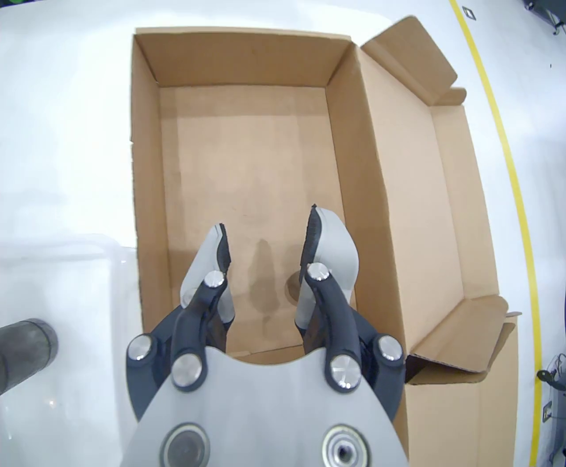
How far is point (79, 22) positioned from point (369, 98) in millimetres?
357

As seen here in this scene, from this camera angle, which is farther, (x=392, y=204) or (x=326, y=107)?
(x=326, y=107)

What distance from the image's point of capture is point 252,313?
0.23 metres

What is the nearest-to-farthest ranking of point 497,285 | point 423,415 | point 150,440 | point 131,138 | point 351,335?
point 150,440 → point 351,335 → point 131,138 → point 423,415 → point 497,285

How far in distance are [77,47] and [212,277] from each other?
1.119 ft

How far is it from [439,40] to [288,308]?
6.169ft

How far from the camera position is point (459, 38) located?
1242 millimetres

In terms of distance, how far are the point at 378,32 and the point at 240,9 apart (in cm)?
20.5

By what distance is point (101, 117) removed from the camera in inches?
8.73

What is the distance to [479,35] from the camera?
1.31 metres

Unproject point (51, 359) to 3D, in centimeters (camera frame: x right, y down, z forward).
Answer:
(-21.5, 12.8, 18.3)

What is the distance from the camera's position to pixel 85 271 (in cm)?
20.5

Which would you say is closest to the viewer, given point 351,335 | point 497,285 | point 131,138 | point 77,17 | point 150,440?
point 150,440

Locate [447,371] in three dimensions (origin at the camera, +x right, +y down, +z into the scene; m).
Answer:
(0.149, 0.126, 0.170)

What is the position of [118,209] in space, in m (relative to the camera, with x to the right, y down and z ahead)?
(-0.164, -0.017, 0.216)

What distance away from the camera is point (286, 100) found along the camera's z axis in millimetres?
256

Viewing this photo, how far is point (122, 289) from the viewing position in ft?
0.69

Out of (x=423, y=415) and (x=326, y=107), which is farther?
(x=326, y=107)

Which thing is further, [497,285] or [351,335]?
[497,285]

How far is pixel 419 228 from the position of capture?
0.718 ft

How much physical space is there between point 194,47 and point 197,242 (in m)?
0.19

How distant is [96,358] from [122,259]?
102 millimetres

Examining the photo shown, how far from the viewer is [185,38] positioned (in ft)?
0.60
